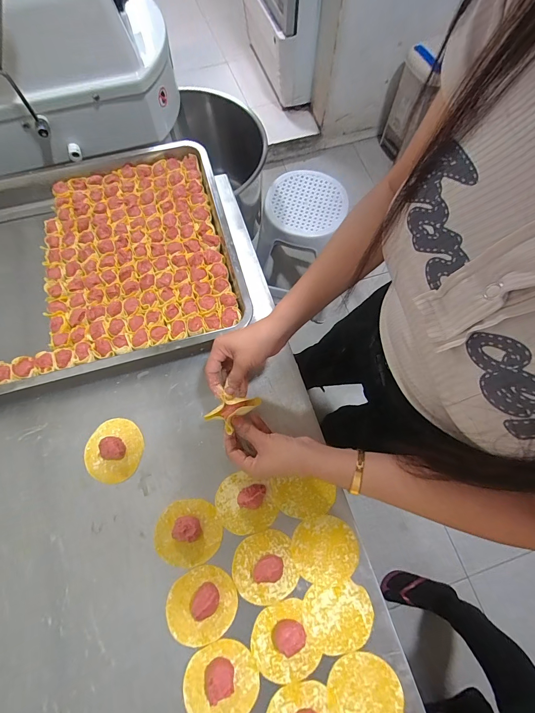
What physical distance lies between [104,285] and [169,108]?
0.460 meters

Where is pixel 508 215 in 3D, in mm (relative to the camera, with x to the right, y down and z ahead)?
(130, -76, 173)

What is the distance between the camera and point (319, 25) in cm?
126.6

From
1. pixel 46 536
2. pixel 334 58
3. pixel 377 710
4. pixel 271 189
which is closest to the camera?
pixel 377 710

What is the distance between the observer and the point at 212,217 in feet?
1.845

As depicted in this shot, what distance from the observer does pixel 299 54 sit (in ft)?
4.535

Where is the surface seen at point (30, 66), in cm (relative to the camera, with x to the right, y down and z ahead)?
(-41.1, -50.3, 55.8)

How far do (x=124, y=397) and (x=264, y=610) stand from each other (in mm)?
344

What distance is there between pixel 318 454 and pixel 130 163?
59.6 centimetres

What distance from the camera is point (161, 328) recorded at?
0.489m

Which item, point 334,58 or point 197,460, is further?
point 334,58

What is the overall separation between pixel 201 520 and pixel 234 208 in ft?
1.718

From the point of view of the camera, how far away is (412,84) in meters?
1.403

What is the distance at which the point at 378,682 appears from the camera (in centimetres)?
37.8

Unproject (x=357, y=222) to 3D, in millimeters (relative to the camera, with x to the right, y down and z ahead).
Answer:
(106, -158, 379)

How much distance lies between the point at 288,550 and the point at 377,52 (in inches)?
69.74

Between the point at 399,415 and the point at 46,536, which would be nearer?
the point at 46,536

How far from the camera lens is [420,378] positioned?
31.1 centimetres

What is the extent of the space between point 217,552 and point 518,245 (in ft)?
1.465

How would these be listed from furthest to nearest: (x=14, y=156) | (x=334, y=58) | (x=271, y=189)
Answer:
(x=334, y=58) > (x=271, y=189) > (x=14, y=156)

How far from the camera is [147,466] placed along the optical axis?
0.453 meters

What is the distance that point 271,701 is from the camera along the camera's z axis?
373mm

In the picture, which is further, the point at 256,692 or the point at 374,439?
the point at 374,439
